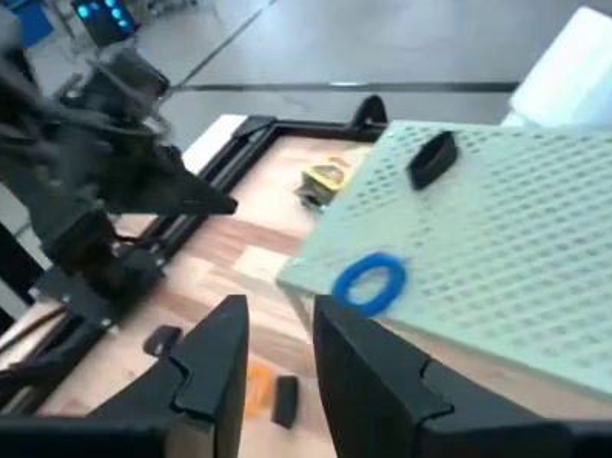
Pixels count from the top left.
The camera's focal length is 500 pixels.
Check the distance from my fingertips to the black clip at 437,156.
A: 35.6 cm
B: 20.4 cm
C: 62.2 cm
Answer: A: 35.6 cm
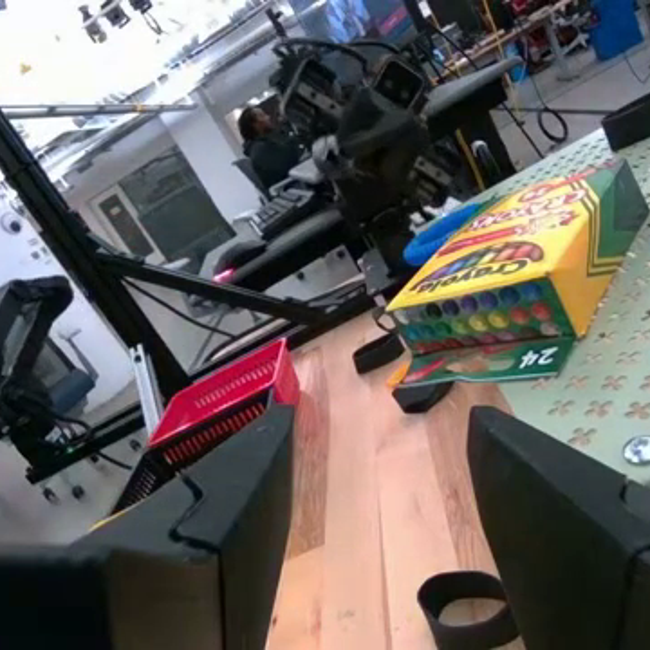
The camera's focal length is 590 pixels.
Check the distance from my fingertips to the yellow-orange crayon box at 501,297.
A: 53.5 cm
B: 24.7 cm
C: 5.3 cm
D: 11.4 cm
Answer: D: 11.4 cm
